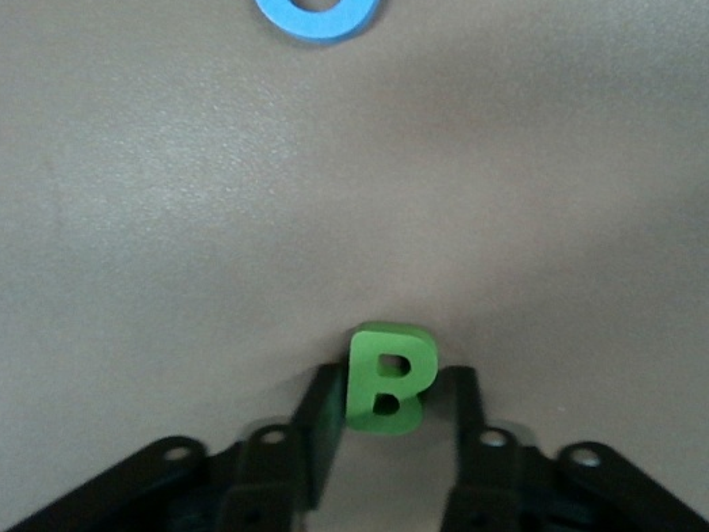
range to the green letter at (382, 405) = 15.4 centimetres
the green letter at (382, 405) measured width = 2.4 centimetres
